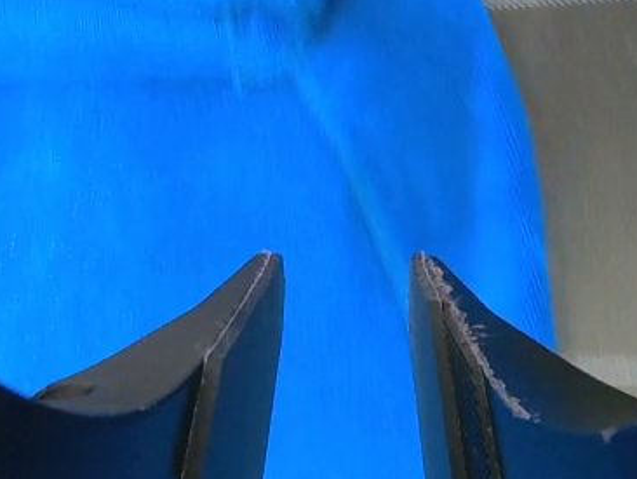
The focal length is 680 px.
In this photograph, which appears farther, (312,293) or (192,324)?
(312,293)

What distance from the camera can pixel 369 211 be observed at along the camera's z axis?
201mm

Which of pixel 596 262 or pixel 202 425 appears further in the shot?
pixel 596 262

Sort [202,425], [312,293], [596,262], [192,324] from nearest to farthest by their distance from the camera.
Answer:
[202,425], [192,324], [596,262], [312,293]

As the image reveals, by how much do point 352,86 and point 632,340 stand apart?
0.352 feet

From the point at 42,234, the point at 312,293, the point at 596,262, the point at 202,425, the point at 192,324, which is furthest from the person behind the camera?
the point at 42,234

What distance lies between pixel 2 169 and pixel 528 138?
178 millimetres

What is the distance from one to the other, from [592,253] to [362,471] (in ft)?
0.321

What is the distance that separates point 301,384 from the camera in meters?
0.217

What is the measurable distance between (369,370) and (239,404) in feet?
0.388

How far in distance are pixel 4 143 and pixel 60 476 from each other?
21.9 cm

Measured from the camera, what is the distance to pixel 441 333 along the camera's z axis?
10.4cm

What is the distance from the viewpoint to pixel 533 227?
0.626 ft

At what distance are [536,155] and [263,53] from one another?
0.083m

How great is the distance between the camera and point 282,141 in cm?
20.9

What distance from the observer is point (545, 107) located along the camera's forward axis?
186 millimetres

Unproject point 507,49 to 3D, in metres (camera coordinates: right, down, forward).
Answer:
(0.053, -0.054, 0.186)

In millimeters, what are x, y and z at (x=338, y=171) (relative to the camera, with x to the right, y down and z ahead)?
(6, -21, 205)

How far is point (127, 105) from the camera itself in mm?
223

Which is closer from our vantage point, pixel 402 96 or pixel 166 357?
pixel 166 357

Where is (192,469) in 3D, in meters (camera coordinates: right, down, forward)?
(-0.013, 0.023, 0.071)

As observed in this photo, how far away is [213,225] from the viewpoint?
0.218m

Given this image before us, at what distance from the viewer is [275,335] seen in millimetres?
132
